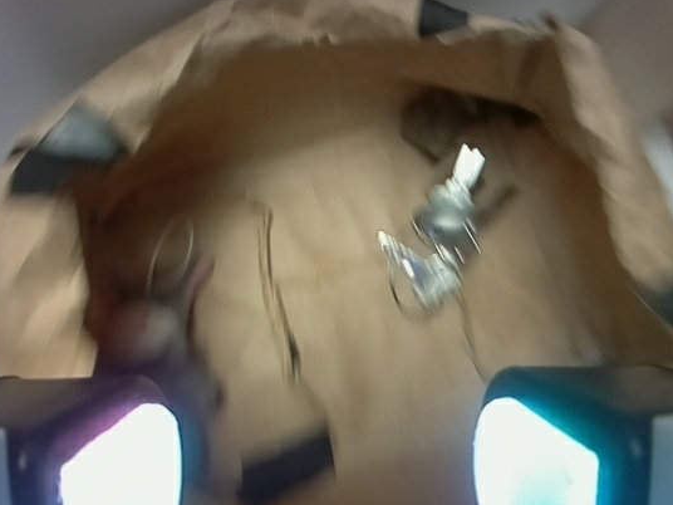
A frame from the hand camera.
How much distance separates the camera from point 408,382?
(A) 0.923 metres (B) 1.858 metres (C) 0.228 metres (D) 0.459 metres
(C)
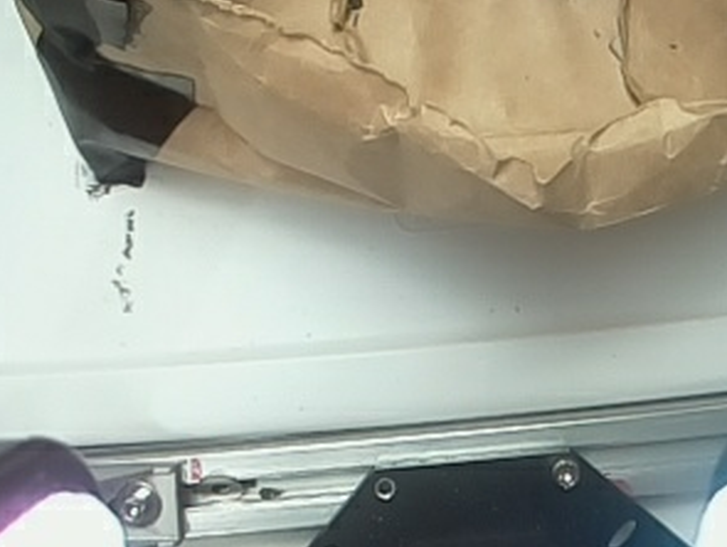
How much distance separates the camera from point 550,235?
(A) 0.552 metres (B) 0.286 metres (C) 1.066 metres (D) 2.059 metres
(B)
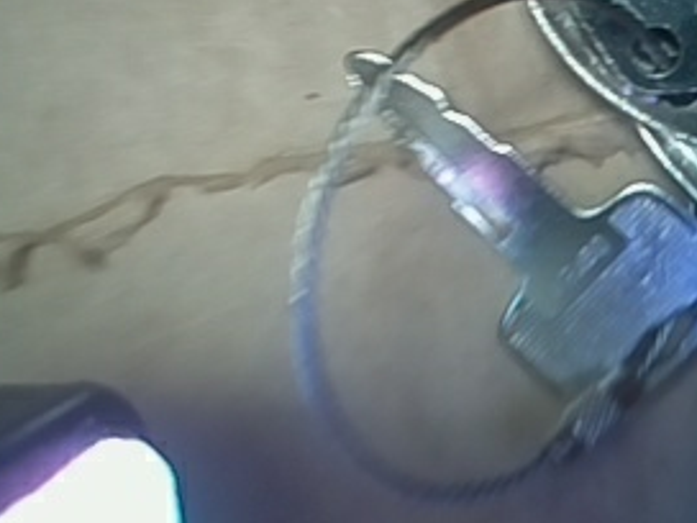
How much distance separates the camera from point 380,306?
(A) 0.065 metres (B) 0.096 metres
(B)
